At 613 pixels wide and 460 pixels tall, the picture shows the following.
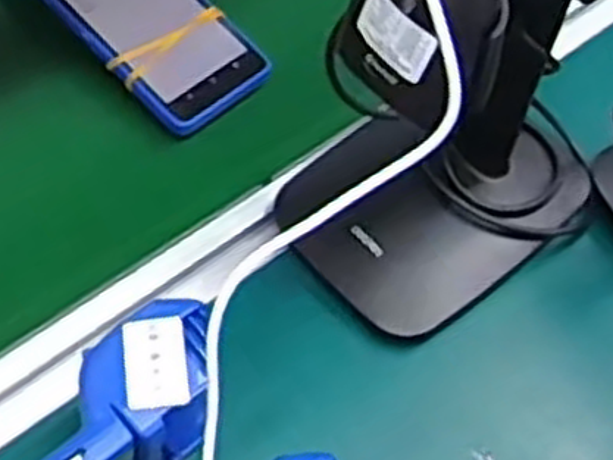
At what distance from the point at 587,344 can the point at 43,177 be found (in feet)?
2.070

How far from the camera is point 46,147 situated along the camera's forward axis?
1.001 meters

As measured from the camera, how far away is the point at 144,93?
2.022 feet

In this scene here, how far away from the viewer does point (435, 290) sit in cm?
55.7

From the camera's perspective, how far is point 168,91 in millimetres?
616

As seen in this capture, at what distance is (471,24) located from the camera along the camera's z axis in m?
0.405

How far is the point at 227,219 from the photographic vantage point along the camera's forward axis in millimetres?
624

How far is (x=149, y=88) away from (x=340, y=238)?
0.153 metres

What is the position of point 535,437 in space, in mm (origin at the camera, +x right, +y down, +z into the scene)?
(117, 104, 540)

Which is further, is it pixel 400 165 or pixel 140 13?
pixel 140 13

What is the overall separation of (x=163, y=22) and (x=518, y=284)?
0.902ft

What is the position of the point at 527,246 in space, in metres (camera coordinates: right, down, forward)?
(0.122, 0.008, 0.575)

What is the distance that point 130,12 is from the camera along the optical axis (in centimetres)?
64.7

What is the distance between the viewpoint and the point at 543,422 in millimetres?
547

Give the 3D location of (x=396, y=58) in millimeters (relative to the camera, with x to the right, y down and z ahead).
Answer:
(37, -72, 421)

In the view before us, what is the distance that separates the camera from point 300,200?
1.909ft

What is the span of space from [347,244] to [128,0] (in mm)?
224

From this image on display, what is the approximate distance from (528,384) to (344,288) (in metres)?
0.109
